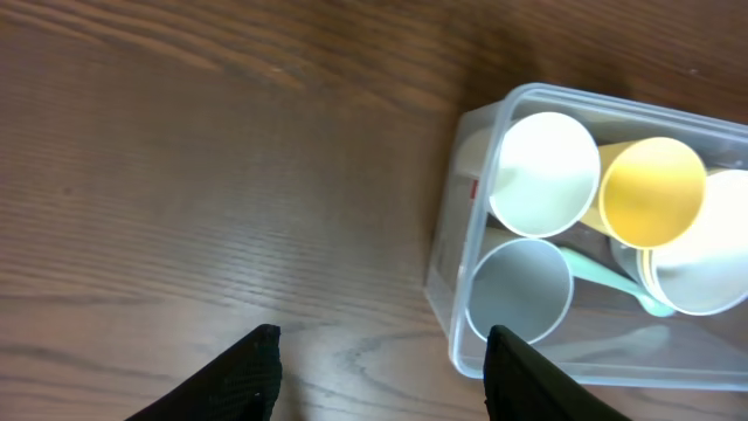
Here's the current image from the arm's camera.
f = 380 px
The separation between the fingertips and the yellow cup at pixel x=645, y=208 measures 27 cm.
The separation between the fingertips and the white cup at pixel x=544, y=180 measures 19 cm.
